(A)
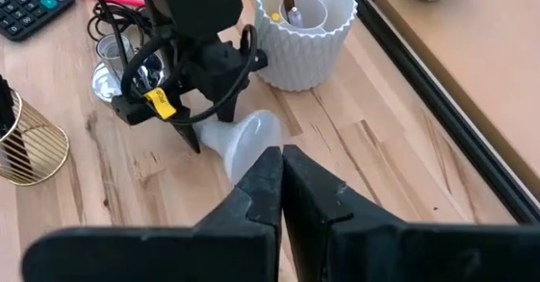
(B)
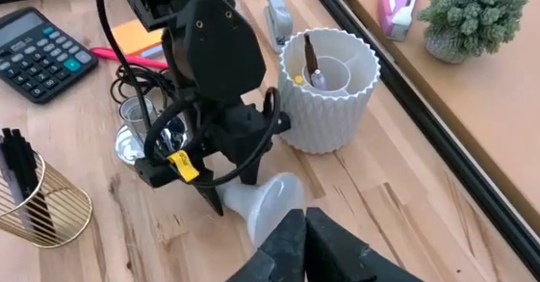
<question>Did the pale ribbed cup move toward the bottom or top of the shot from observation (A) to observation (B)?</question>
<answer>Bottom.</answer>
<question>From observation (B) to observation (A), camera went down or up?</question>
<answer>Down.</answer>
